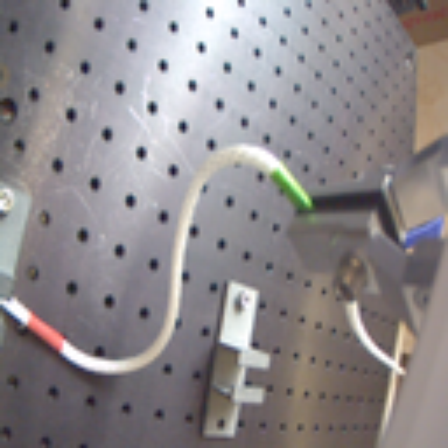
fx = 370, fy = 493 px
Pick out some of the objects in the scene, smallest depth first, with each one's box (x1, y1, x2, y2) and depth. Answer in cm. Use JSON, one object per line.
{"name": "silver metal bracket", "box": [0, 182, 32, 298], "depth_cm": 17.9}
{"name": "silver metal bracket", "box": [203, 284, 270, 438], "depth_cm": 26.1}

